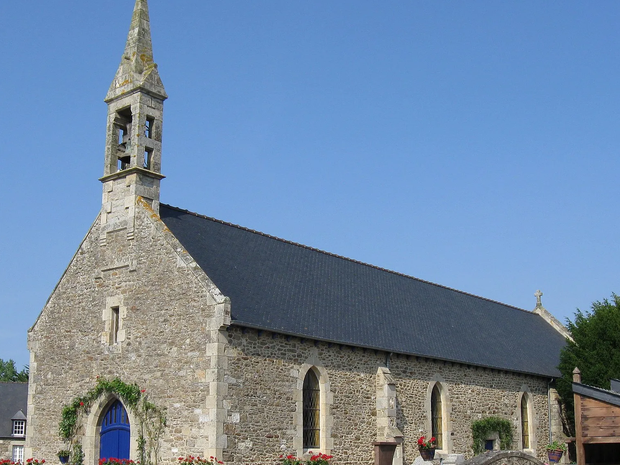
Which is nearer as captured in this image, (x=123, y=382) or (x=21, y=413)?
(x=123, y=382)

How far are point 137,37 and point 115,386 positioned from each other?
9.68 metres

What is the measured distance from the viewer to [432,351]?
23143 mm

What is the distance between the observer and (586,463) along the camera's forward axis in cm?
1523

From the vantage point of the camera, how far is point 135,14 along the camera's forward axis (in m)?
22.3

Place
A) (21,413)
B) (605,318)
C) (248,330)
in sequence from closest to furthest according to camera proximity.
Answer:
(248,330)
(605,318)
(21,413)

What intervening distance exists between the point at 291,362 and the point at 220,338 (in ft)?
7.74

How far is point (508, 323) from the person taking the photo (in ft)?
108

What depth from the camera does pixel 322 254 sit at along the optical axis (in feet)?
84.5

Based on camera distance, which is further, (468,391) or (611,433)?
(468,391)

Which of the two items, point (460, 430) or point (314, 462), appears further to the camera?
point (460, 430)

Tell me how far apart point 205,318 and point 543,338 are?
20947 mm

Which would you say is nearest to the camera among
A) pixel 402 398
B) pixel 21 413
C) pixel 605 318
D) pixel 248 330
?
pixel 248 330

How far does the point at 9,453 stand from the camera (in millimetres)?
43534

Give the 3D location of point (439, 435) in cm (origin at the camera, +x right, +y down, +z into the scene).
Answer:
(381, 598, 2282)

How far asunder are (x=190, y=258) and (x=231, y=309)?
1740 mm

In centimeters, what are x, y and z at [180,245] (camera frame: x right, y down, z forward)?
(-313, 33, 1876)

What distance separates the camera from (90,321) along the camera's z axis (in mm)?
20567

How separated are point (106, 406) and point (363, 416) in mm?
6589

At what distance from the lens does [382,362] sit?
21.4m

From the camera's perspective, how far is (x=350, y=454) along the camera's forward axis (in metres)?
19.8

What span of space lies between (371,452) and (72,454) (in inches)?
305

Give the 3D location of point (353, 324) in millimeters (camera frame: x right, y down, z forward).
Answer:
(1199, 2546, 21522)
